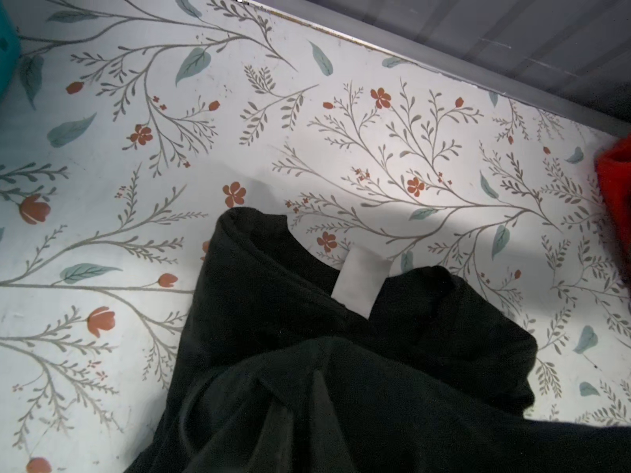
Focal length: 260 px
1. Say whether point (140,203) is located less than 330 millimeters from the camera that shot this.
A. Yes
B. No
A
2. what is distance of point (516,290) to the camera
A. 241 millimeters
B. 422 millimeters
A
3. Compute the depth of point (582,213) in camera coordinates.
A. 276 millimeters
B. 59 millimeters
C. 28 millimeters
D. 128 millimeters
A
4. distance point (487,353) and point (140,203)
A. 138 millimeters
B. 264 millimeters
B
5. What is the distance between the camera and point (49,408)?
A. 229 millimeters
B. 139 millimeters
B
